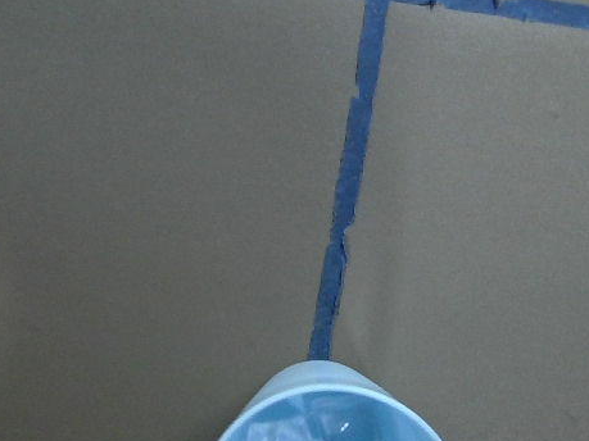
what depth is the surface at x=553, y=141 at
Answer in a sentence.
The surface at x=553, y=141 sits about 250 millimeters away.
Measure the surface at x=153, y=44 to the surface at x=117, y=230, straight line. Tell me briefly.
Roughly 80 millimeters in a straight line.
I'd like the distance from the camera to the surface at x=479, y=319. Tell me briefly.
Roughly 248 millimeters from the viewpoint.
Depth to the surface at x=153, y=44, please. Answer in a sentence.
It's 250 millimeters away.
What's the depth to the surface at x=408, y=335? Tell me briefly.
247 millimeters from the camera.
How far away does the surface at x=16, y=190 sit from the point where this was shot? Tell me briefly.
249 millimeters or so.
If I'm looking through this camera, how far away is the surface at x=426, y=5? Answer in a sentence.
I'd say 251 millimeters.
